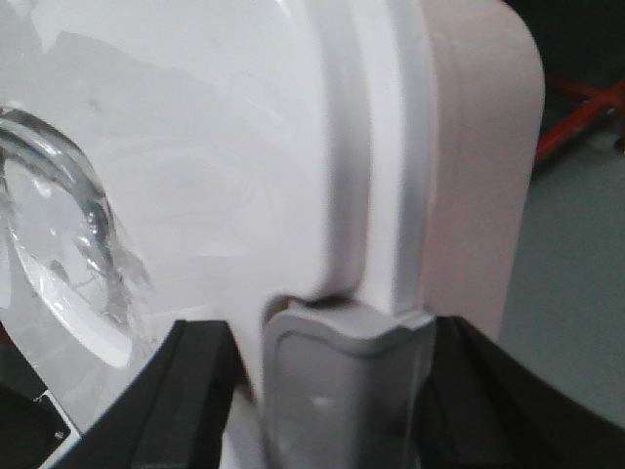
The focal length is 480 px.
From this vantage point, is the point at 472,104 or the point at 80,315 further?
the point at 80,315

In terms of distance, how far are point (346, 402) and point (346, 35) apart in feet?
0.23

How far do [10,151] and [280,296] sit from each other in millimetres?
148

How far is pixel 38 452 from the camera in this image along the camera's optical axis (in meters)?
0.41

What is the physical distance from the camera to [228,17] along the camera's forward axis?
0.09m

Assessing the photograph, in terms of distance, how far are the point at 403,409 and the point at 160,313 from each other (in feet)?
0.27

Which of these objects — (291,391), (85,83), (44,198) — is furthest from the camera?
(44,198)

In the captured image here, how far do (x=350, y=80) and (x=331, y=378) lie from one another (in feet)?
0.18

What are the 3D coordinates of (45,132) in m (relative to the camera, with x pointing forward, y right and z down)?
(0.164, -0.090, -0.029)

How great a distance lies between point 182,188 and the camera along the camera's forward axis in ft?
0.38

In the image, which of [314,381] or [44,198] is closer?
[314,381]

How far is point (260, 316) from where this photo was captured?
108 millimetres

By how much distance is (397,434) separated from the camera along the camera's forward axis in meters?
0.10

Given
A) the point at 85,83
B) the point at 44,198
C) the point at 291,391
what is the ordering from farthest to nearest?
the point at 44,198 → the point at 85,83 → the point at 291,391

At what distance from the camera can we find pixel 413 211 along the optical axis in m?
0.09

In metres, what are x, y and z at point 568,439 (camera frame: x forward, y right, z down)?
(0.068, 0.036, 0.031)

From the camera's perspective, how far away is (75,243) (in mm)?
179

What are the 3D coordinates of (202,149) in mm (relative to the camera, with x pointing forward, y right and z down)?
(107, -24, -15)

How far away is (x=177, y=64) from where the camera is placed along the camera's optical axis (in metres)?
0.10

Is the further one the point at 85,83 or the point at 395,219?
the point at 85,83

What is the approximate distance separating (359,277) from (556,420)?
4.0cm

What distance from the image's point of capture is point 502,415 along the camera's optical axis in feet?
0.26

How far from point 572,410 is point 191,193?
3.46 inches
